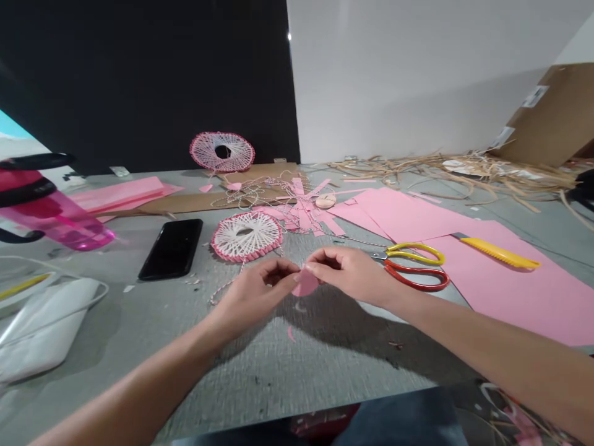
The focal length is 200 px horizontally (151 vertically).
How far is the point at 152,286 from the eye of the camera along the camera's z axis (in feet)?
1.193

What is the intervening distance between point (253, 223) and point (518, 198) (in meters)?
0.744

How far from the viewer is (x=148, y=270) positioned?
379 mm

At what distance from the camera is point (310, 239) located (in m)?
0.420

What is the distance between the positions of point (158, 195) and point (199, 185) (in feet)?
0.389

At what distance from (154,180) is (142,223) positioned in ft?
1.000

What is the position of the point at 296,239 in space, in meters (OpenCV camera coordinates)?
(0.001, 0.046, 0.425)

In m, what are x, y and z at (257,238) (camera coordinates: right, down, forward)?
(-0.077, 0.043, 0.407)

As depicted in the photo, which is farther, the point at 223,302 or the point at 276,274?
the point at 276,274

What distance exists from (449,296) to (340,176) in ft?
1.804

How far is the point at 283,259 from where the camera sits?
270mm

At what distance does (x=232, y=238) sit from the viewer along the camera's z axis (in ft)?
1.371

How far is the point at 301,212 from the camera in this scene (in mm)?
500

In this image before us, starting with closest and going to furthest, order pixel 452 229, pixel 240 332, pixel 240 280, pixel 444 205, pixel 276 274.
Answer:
pixel 240 332, pixel 240 280, pixel 276 274, pixel 452 229, pixel 444 205

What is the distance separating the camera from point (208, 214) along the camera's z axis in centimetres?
53.2

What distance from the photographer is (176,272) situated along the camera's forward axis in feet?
1.223

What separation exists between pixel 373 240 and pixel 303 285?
0.216m

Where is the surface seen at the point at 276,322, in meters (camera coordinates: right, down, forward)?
(-0.027, 0.185, 0.281)

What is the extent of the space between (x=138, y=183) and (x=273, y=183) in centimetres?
46.4

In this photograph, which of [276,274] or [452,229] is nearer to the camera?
[276,274]

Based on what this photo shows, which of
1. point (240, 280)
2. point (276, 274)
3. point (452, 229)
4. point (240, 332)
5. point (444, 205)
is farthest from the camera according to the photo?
point (444, 205)

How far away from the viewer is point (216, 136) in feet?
2.226

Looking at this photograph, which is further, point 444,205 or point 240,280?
point 444,205
